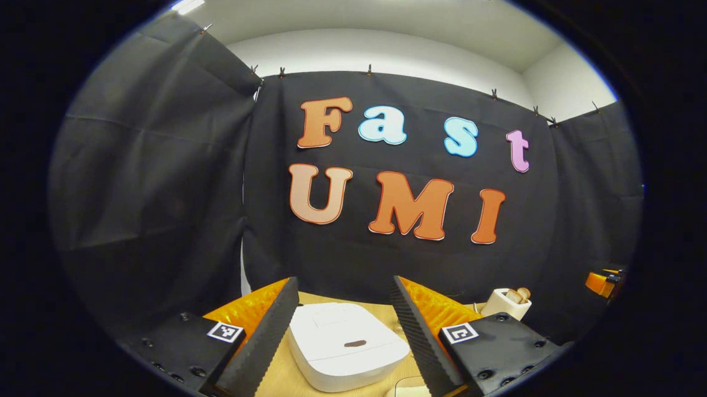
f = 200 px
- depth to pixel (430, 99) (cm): 86.9
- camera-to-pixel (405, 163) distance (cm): 87.5
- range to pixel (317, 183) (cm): 93.2
